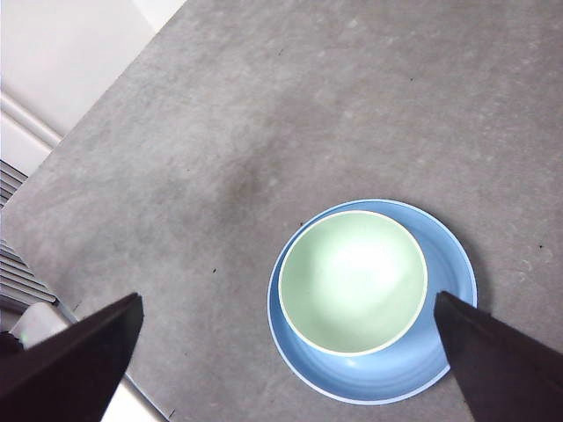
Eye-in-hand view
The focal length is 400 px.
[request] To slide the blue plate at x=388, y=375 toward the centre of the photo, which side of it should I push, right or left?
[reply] right
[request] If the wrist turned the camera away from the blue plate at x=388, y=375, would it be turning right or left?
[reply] left
